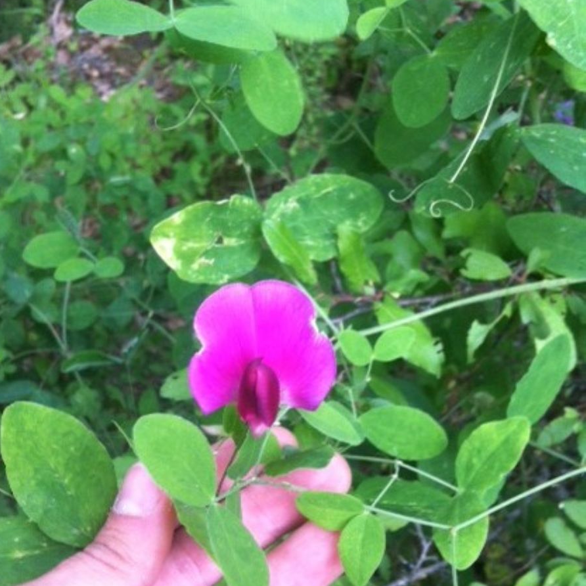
Operator: Between the magenta pink flower at column 259, row 353 and point column 56, row 254, which is at greater depth?
Robot: point column 56, row 254
Operator: What's the range from the camera to the thin plant stem at column 488, row 107 in cm? Round it.
Robot: 36
Operator: i need the depth for point column 272, row 297
Use cm. Round it.
Robot: 36
Operator: How far back from the lens is point column 89, row 468 in cm? Round it.
Robot: 37
